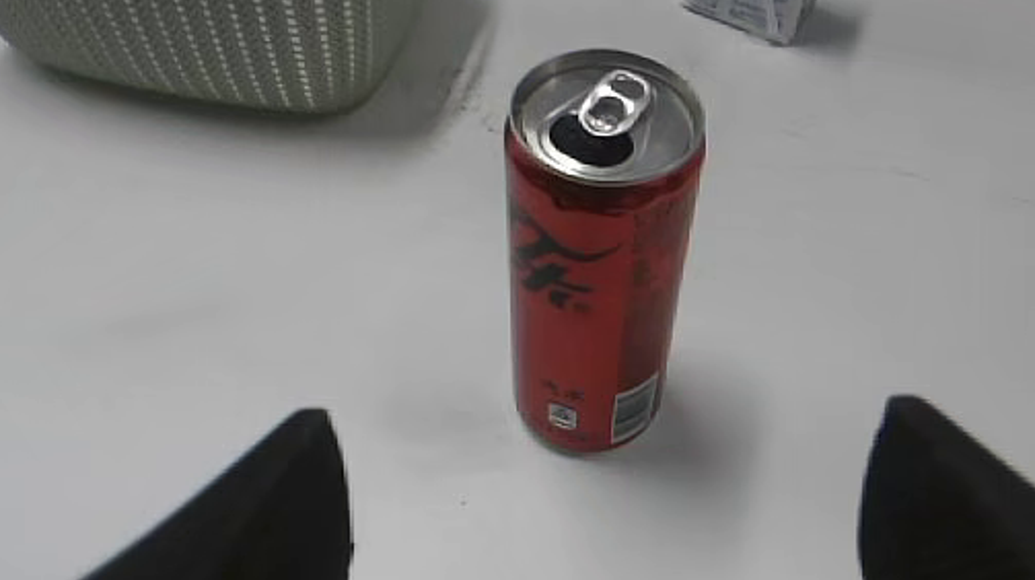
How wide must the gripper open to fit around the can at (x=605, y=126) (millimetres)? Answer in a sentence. The can at (x=605, y=126) has a width of 49 mm.
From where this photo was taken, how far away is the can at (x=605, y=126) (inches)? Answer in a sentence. Seen from the camera, the can at (x=605, y=126) lies at a depth of 10.3 in.
